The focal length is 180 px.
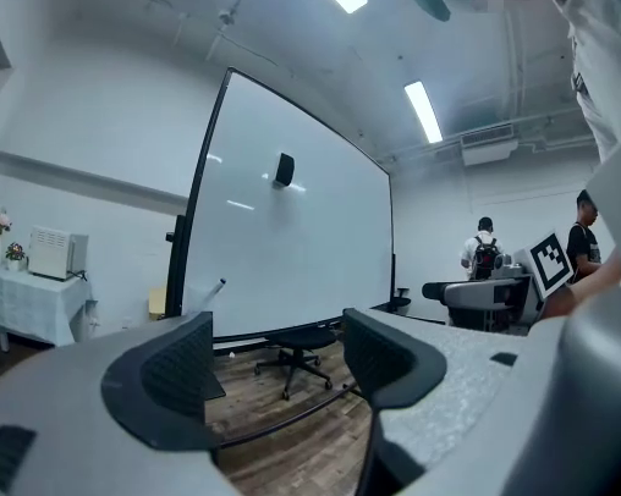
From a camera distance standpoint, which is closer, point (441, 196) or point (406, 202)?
point (441, 196)

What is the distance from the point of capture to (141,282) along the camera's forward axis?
1.135 meters

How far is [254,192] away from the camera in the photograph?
1.740ft

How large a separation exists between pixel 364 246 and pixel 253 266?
0.647m

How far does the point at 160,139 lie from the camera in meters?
1.096

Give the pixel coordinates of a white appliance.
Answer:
(49, 254)

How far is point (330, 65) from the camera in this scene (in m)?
1.648

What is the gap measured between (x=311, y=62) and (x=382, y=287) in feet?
8.306

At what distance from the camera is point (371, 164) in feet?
3.606

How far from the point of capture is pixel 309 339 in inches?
56.79

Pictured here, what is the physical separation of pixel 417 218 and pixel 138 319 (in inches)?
179.61

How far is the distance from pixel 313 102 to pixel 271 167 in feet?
7.624

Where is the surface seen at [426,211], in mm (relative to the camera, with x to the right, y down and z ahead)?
(2375, -675, 3517)

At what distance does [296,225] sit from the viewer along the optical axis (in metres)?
0.649

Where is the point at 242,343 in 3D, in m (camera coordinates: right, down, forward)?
(-0.700, 1.062, 1.837)

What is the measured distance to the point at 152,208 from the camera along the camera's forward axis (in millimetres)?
1170

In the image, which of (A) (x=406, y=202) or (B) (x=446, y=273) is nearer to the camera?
(B) (x=446, y=273)

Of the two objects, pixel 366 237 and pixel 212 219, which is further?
pixel 366 237
